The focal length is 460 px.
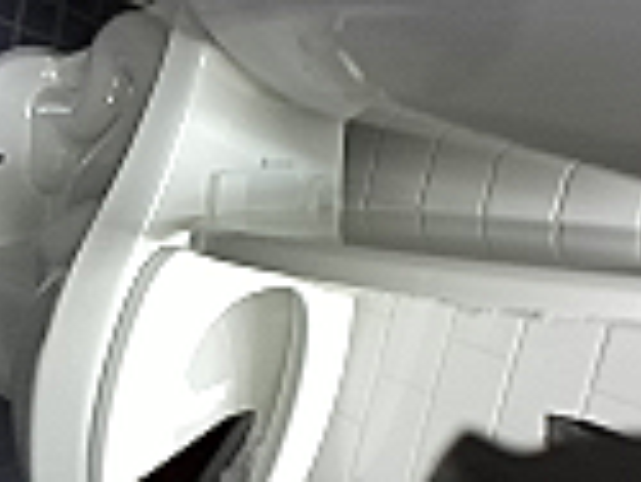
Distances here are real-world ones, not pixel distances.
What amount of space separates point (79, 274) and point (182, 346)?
0.093m

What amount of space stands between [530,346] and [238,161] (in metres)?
0.402

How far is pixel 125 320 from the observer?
325mm

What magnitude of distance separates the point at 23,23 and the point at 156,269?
503 mm

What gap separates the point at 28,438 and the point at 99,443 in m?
0.072

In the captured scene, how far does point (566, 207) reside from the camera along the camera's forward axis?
56.4 centimetres

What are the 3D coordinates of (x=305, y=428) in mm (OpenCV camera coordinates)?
(-18, 225, 547)

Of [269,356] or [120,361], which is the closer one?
[120,361]

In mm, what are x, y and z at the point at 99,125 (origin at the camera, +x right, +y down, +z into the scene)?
(-269, -141, 561)

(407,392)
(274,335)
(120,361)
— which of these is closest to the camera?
(120,361)

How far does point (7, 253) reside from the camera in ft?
1.962

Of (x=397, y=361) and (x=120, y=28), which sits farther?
(x=397, y=361)

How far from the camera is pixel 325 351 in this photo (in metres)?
0.540

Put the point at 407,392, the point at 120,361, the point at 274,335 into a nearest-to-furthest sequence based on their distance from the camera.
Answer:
the point at 120,361
the point at 274,335
the point at 407,392

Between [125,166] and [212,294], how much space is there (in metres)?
0.122

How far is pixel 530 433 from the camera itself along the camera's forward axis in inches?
21.42

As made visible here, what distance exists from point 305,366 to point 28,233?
1.464 feet

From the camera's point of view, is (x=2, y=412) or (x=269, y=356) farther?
(x=2, y=412)

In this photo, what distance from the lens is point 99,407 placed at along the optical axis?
324mm

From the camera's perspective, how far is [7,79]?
58.7cm

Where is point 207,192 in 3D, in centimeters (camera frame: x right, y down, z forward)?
(-9.7, -4.2, 39.6)

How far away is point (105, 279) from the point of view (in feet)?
1.077

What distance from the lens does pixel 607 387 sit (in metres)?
0.517
